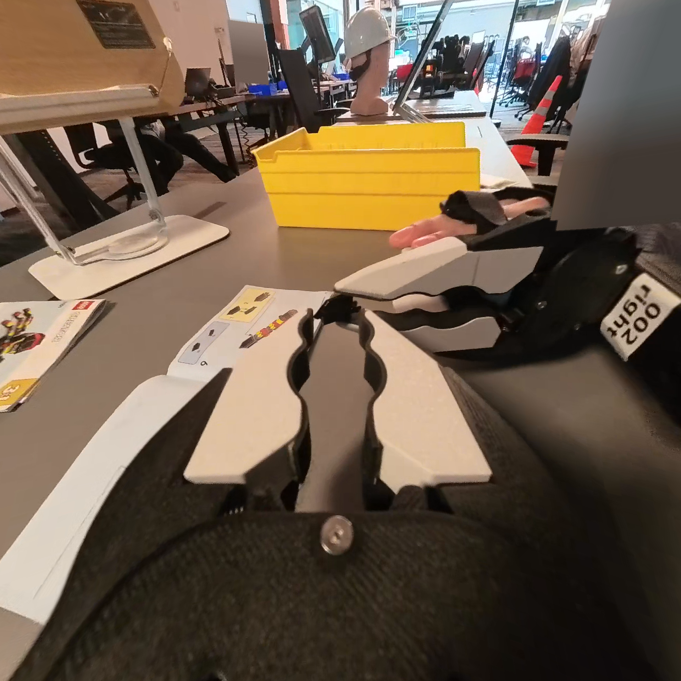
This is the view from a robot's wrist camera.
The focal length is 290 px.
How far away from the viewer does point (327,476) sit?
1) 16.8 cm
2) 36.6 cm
1)
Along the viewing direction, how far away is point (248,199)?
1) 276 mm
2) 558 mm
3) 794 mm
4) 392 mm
2)
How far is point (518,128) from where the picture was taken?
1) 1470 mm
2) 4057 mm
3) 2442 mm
2)
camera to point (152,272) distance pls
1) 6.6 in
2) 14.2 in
2)
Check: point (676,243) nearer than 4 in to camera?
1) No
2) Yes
1)
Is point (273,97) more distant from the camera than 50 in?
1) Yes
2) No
1)
